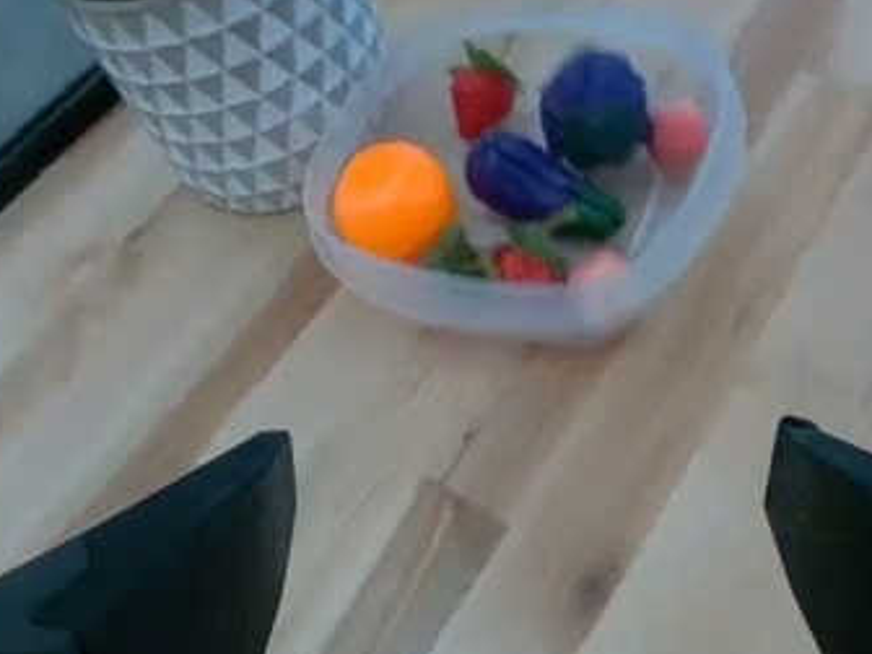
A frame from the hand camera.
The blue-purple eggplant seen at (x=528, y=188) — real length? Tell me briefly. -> That's around 6.9 cm.
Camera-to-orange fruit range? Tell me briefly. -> I'd say 34.4 cm.
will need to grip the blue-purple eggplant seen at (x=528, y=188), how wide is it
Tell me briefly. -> Looks like 2.9 cm.
